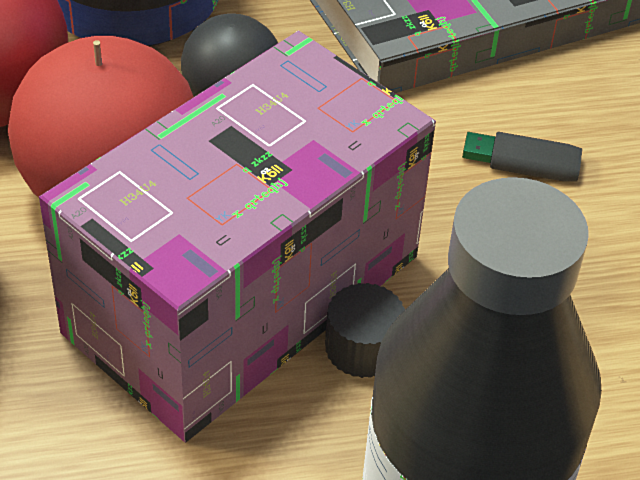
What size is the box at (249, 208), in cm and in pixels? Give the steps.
True span ≈ 14.5 cm
Opposite edges: (77, 347), (394, 93)
Apparent span = √((394 - 77)² + (347 - 93)²) = 406 px
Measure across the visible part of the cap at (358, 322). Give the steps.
True span ≈ 3.4 cm
Opposite edges: (338, 369), (376, 284)
Apparent span = √((376 - 338)² + (369 - 284)²) = 93 px
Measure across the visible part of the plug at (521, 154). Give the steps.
True span ≈ 4.8 cm
Opposite edges: (464, 144), (579, 165)
Apparent span = √((579 - 464)² + (165 - 144)²) = 117 px
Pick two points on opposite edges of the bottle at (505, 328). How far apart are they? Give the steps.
True span ≈ 5.0 cm
Opposite edges: (388, 328), (583, 328)
Apparent span = 583 - 388 = 195 px
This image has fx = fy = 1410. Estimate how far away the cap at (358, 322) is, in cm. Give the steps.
Depth = focal length · true span / apparent span = 1410 · 3.4 / 93 = 51.5 cm
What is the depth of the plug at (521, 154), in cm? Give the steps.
Depth = focal length · true span / apparent span = 1410 · 4.8 / 117 = 57.8 cm
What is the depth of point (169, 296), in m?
0.436
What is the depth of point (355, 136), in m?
0.486
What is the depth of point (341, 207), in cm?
47.7
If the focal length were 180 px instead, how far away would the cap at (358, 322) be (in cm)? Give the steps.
Depth = focal length · true span / apparent span = 180 · 3.4 / 93 = 6.6 cm
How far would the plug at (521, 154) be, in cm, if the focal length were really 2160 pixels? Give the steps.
Depth = focal length · true span / apparent span = 2160 · 4.8 / 117 = 88.6 cm
